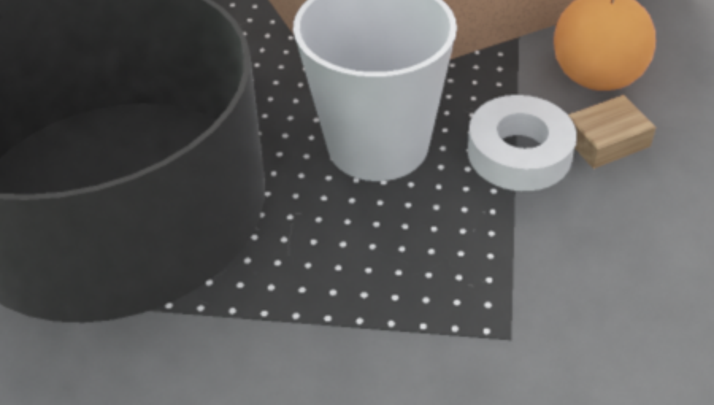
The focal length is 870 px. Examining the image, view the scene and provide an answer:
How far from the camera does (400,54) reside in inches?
20.87

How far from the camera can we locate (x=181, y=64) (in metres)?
0.539

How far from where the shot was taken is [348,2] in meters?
0.509

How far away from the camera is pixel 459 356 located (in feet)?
1.450

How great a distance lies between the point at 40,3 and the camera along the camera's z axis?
1.664 ft

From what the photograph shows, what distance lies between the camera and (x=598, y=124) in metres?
0.524

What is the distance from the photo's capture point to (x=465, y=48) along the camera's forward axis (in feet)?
1.962

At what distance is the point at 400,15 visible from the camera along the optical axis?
513mm
